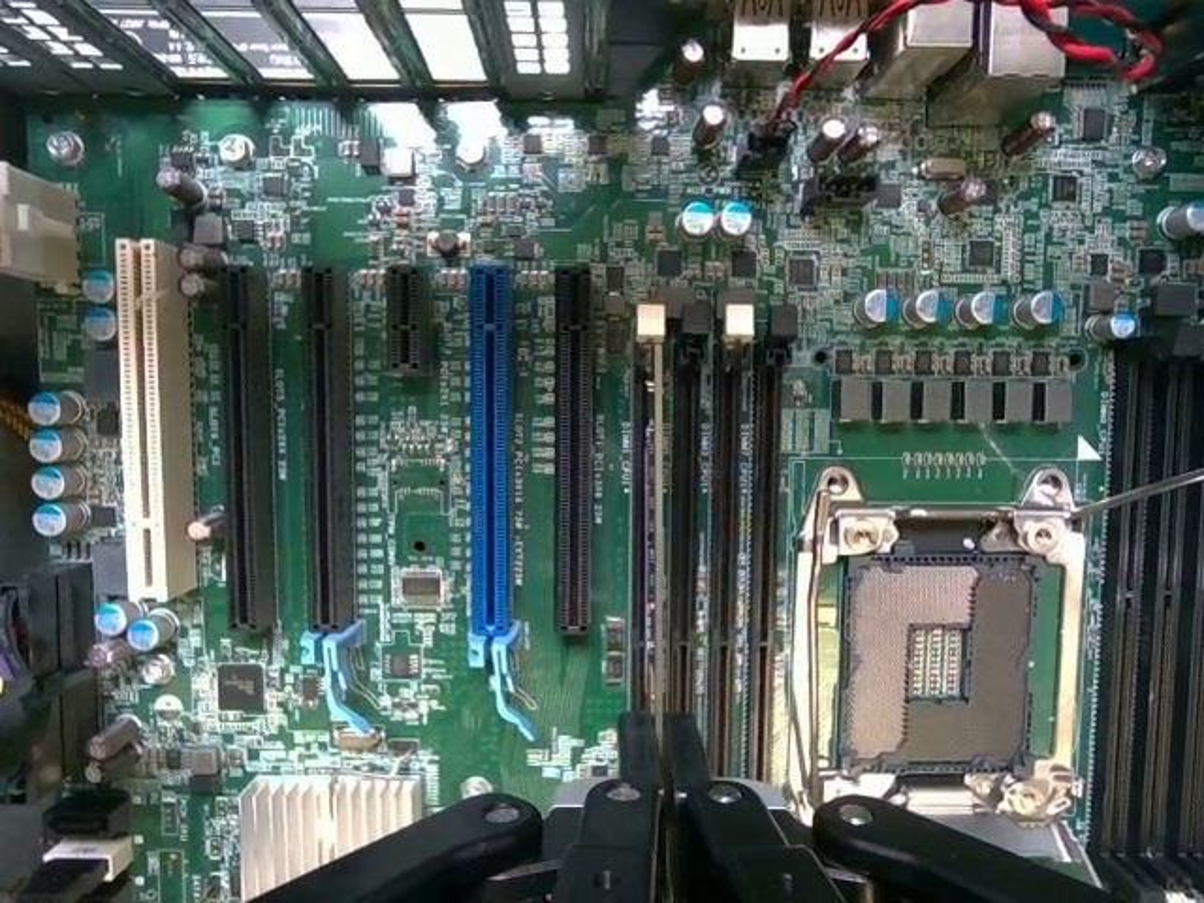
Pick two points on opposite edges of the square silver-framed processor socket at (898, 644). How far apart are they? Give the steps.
Real size ≈ 7.8 cm
Edge pixels: (790, 643), (1078, 646)
Size in the image = sqrt((1078 - 790)^2 + (646 - 643)^2) = 288 px
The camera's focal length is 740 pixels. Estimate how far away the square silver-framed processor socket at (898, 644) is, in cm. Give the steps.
Distance = focal length * real size / size in the image = 740 * 7.8 / 288 = 20.0 cm
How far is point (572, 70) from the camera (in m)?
0.17
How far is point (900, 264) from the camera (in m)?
0.19
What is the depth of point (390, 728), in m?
0.20
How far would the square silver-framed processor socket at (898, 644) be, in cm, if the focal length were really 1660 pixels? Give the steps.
Distance = focal length * real size / size in the image = 1660 * 7.8 / 288 = 45.0 cm
